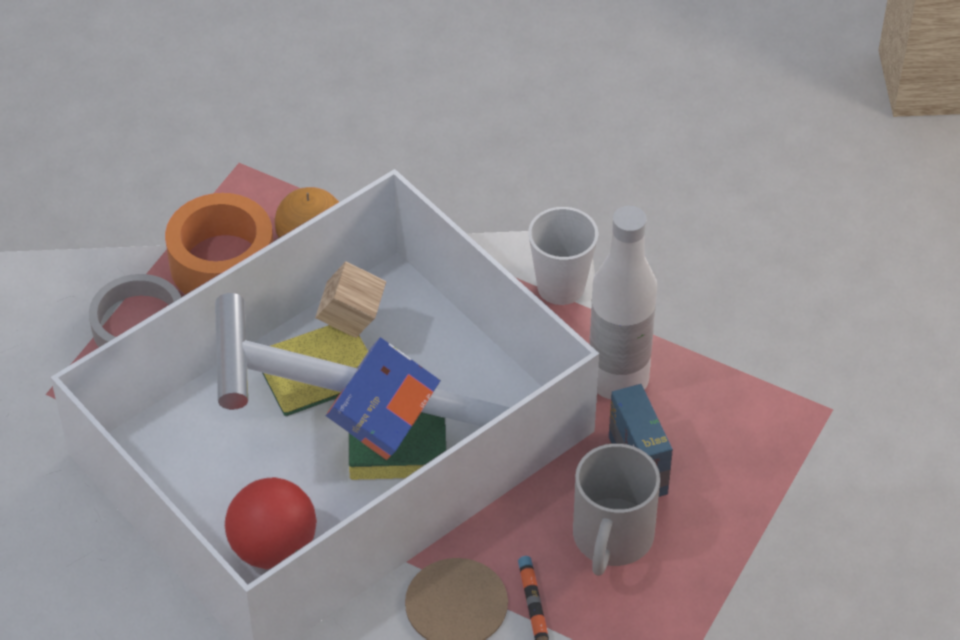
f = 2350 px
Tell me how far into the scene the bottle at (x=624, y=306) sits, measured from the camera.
2.16 m
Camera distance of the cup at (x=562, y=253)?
2.36 m
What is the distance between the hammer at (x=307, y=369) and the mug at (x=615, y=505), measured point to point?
0.32 m
